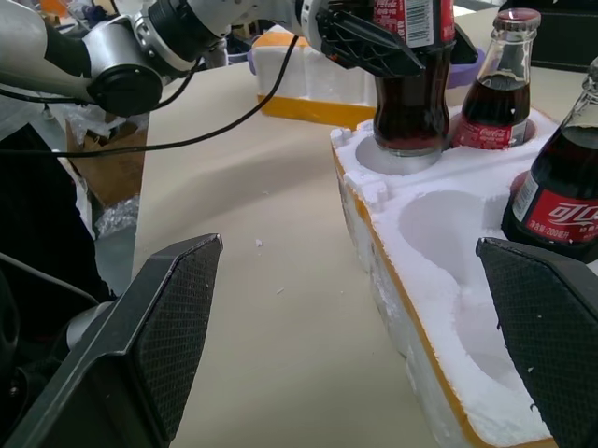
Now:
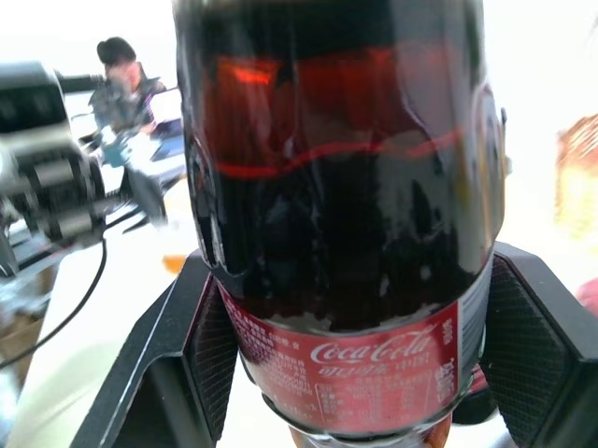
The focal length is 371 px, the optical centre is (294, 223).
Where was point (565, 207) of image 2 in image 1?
out of view
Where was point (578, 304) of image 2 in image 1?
out of view
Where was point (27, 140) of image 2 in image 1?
out of view
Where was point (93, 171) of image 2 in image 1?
out of view
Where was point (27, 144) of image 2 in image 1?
out of view
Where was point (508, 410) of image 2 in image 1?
on the gripper
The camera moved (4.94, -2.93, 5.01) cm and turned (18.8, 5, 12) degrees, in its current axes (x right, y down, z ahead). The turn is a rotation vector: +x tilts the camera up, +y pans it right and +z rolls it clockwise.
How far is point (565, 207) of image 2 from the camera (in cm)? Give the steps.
In image 1: out of view, so can't triangulate
Depth ≈ 38.5 cm
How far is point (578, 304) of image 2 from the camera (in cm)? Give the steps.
In image 1: out of view, so can't triangulate
Depth ≈ 6.1 cm
